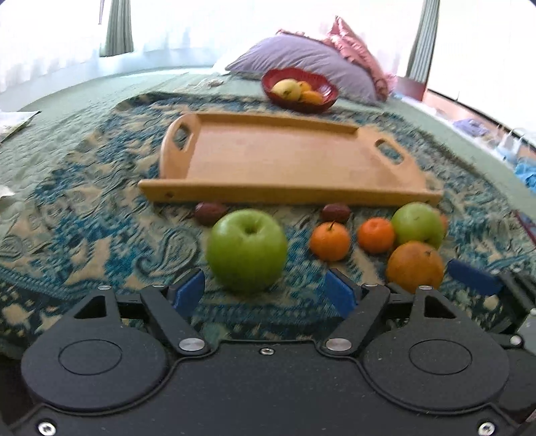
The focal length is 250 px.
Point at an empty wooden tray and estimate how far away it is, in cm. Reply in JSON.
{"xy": [288, 161], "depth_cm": 33.7}
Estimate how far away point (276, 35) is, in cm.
100.3
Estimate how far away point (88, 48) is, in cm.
101.3
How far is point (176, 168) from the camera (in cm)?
26.9
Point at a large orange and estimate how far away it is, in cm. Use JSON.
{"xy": [414, 267], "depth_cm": 16.5}
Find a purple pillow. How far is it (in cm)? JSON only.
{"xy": [302, 59], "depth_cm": 92.8}
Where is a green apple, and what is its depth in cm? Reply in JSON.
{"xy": [247, 249], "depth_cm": 15.3}
